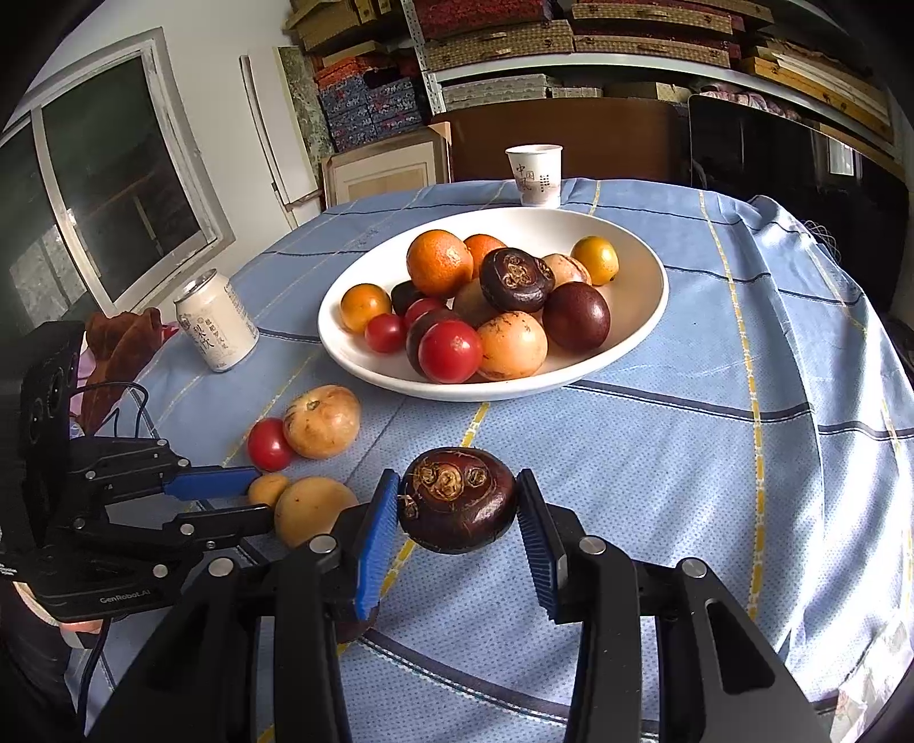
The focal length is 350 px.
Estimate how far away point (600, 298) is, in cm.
18.0
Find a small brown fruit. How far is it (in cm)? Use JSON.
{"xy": [266, 489], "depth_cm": 16.1}
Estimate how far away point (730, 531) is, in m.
0.114
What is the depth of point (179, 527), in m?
0.111
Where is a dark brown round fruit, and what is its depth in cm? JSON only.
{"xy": [457, 503], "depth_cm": 10.6}
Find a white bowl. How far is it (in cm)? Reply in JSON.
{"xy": [646, 320], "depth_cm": 16.9}
